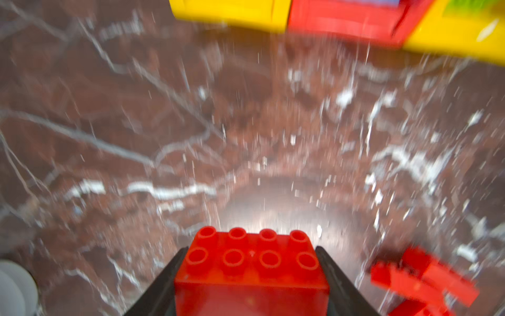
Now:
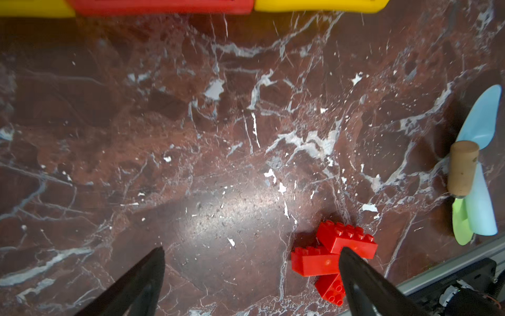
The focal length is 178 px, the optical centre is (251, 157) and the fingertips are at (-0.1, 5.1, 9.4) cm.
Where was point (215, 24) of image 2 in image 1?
[359, 52]
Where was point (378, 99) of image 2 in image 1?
[494, 144]
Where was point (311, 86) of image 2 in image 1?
[426, 115]
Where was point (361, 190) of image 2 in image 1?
[460, 230]
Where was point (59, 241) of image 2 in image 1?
[199, 177]
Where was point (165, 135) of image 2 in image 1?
[297, 122]
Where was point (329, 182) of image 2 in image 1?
[426, 210]
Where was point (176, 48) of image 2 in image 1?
[326, 63]
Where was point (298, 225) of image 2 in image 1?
[384, 240]
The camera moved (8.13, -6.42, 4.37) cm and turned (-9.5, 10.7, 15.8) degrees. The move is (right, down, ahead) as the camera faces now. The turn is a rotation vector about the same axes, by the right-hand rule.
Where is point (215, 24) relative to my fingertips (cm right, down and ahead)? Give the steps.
Match in image 1: (359, 52)
Lens distortion: small
With the camera's turn undone = (359, 52) rotated by (9.5, -10.7, -15.8) degrees = (292, -5)
Shift in x = 292 − 215 = 77 px
Pixels from centre = 292 − 251 = 41 px
Depth = (focal length × move right − pixels from centre × move ahead) / shift = (178 × 8.13 − 41 × 4.37) / 77 = (1447.14 − 179.17) / 77 = 1267.97 / 77 = 16.5 cm
Right of the camera ≈ -3.4 cm
Down from the camera ≈ -11.5 cm
From the fingertips = (right, down, depth) − fingertips = (-3.4, -11.5, 16.5) − (-0.1, 5.1, 9.4) = (-3.3, -16.6, 7.1) cm
Between the fingers? no
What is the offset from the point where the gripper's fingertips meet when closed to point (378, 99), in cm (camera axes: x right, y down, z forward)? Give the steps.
Match in image 1: (494, 144)
Lens distortion: small
With the camera's turn undone = (494, 144) rotated by (9.5, -10.7, -15.8) degrees = (413, 67)
Shift in x = 413 − 378 = 35 px
Pixels from centre = 413 − 251 = 162 px
Depth = (focal length × move right − pixels from centre × move ahead) / shift = (178 × 8.13 − 162 × 4.37) / 35 = (1447.14 − 707.94) / 35 = 739.2 / 35 = 21.1 cm
Right of the camera ≈ 15.1 cm
Down from the camera ≈ -6.5 cm
From the fingertips = (right, down, depth) − fingertips = (15.1, -6.5, 21.1) − (-0.1, 5.1, 9.4) = (15.2, -11.6, 11.7) cm
Between the fingers? no
